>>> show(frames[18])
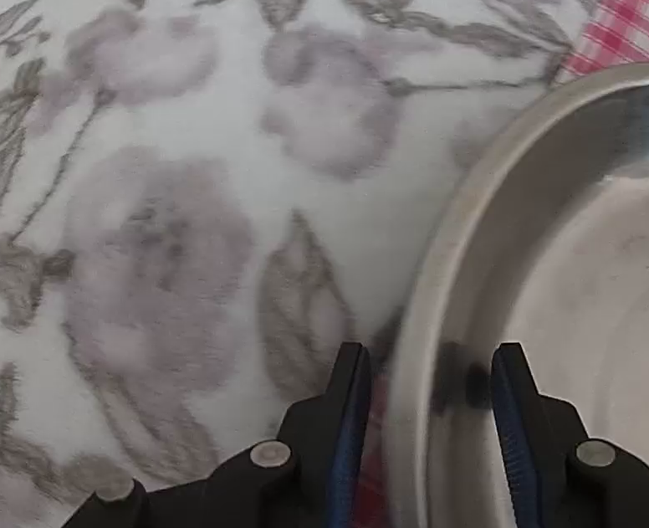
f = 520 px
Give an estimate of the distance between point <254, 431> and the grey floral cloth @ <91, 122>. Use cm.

Approx. 11.3cm

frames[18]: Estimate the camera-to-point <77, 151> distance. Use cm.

Approx. 15.4cm

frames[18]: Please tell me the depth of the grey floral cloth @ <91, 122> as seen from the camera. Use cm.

Approx. 15.8cm

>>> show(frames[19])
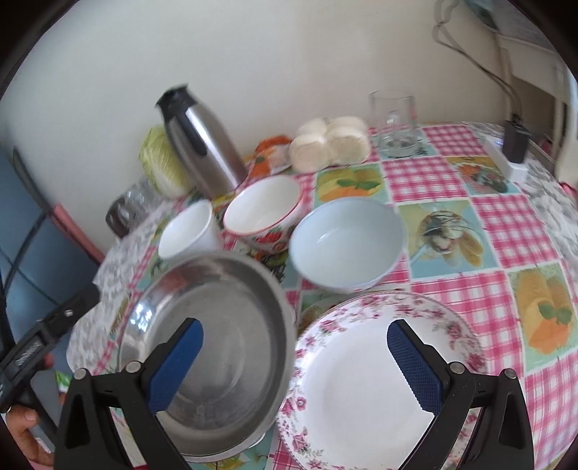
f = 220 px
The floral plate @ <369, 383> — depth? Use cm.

Approx. 16.2cm

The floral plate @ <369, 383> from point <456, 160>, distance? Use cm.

Approx. 38.1cm

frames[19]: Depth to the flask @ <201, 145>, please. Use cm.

Approx. 34.2cm

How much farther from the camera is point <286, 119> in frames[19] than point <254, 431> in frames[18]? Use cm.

38.0cm

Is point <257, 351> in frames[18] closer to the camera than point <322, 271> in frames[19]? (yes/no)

Yes

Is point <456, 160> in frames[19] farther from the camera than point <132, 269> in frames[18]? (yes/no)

Yes

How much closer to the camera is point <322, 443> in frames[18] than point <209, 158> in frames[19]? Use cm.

32.3cm

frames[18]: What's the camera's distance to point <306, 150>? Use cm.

Approx. 15.3cm

